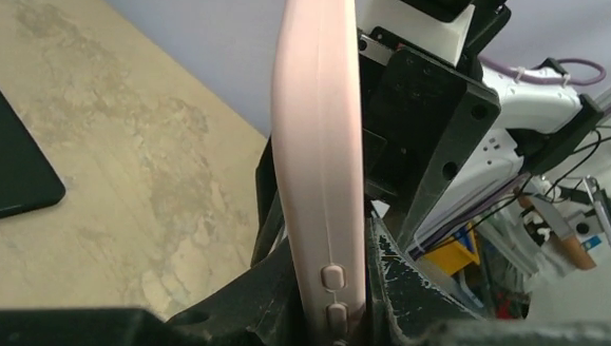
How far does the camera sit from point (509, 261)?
1405mm

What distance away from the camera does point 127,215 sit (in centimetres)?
50.1

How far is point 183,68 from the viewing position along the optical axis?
0.772 meters

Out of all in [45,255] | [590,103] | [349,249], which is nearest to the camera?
[349,249]

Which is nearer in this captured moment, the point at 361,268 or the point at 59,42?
the point at 361,268

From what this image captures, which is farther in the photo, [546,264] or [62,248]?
[546,264]

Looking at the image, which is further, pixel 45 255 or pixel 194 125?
pixel 194 125

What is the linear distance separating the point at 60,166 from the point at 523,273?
142.1 cm

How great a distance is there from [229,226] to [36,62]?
288mm

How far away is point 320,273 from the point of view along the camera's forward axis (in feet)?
0.264

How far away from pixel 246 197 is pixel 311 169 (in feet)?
1.982

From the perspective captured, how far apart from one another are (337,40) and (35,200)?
432mm

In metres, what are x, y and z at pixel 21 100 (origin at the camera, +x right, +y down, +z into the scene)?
(-0.288, -0.075, 0.501)

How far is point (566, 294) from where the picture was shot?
2.664 m

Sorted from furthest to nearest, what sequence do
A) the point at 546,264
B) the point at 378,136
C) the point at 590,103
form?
1. the point at 546,264
2. the point at 590,103
3. the point at 378,136

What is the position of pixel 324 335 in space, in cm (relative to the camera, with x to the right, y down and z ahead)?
(0.4, 3.2, 9.0)

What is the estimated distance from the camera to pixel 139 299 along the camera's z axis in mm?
451

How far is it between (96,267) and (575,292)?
2949mm

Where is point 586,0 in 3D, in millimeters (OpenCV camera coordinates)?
(445, -274, 654)

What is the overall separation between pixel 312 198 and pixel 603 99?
2.748 feet

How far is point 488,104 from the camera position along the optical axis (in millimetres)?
215

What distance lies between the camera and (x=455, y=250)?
36.85 inches

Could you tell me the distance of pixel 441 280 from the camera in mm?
921
